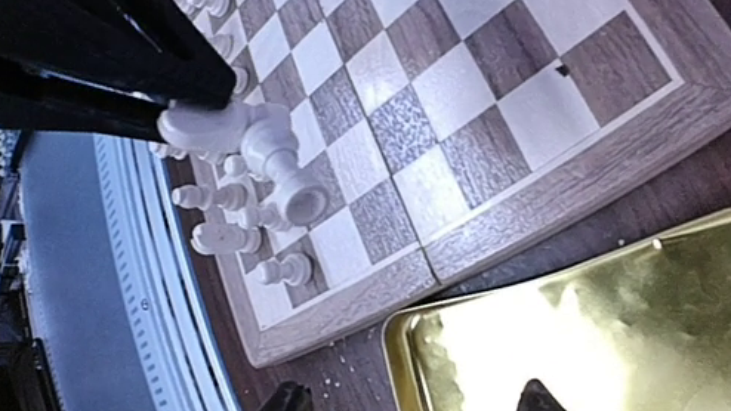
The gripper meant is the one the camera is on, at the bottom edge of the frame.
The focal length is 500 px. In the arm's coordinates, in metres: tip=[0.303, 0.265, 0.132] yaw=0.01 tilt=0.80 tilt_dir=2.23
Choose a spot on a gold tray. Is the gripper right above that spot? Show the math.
Gold tray: pixel (669, 342)
Spot straight below the gripper: (564, 314)
Error right in the picture ≈ 0.043 m
Error up in the picture ≈ -0.011 m
Picture right, in the arm's axes = (cos(yaw), sin(yaw)) = (cos(0.01), sin(0.01)) = (1.000, 0.010)
Picture up, in the arm's axes = (-sin(yaw), cos(yaw)) = (-0.010, 1.000)
Move = error right · picture right + error up · picture up = 0.043 · (1.000, 0.010) + (-0.011) · (-0.010, 1.000) = (0.043, -0.011) m
Goal = tip + move = (0.303, 0.265) + (0.043, -0.011) = (0.346, 0.254) m
Distance to move = √(0.043² + (-0.011)²) = 0.044 m
Lined up (within 0.02 m)? 0.044 ≥ 0.02, so no
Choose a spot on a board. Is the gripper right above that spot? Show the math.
Board: pixel (489, 53)
Spot straight below the gripper: (564, 314)
Error right in the picture ≈ -0.016 m
Error up in the picture ≈ 0.104 m
Picture right, in the arm's axes = (cos(yaw), sin(yaw)) = (cos(0.01), sin(0.01)) = (1.000, 0.010)
Picture up, in the arm's axes = (-sin(yaw), cos(yaw)) = (-0.010, 1.000)
Move = error right · picture right + error up · picture up = -0.016 · (1.000, 0.010) + 0.104 · (-0.010, 1.000) = (-0.017, 0.104) m
Goal = tip + move = (0.303, 0.265) + (-0.017, 0.104) = (0.286, 0.369) m
Distance to move = √((-0.017)² + 0.104²) = 0.105 m
Lined up (within 0.02 m)? 0.105 ≥ 0.02, so no
